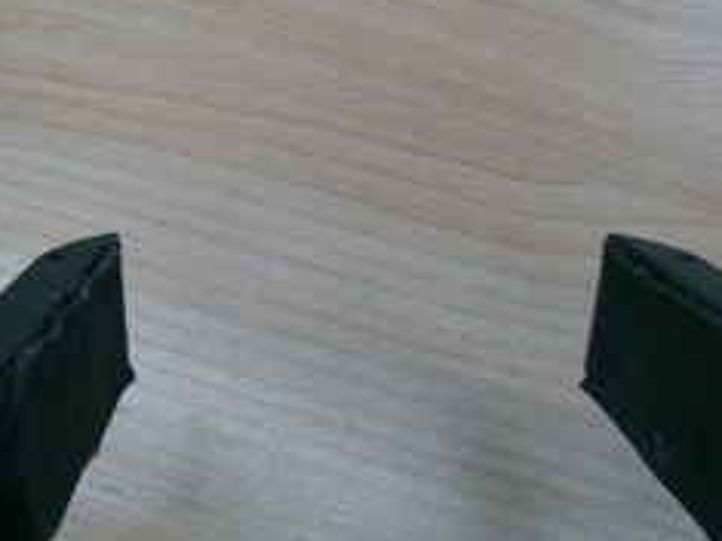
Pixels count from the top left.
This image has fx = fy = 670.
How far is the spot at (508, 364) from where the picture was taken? 0.138 metres
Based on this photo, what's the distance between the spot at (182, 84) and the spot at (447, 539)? 0.122 metres
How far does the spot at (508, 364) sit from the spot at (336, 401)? 0.035 metres
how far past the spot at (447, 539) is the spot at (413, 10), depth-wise 0.064 metres
